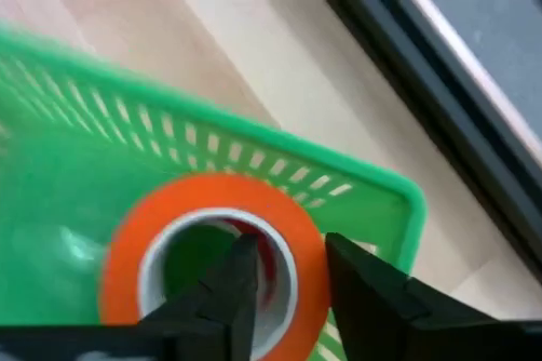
is the orange tape roll at (132, 243) left of the jaws
Yes or no?
yes

Tell me the distance from the viewpoint to the orange tape roll at (132, 243). Answer in centimetres. Digits only.
10

Determine the vertical component, in the gripper camera image, of the orange tape roll at (132, 243)'s offset from the gripper's pointing line. Answer in centimetres. Digits only. Count up as positive.
1

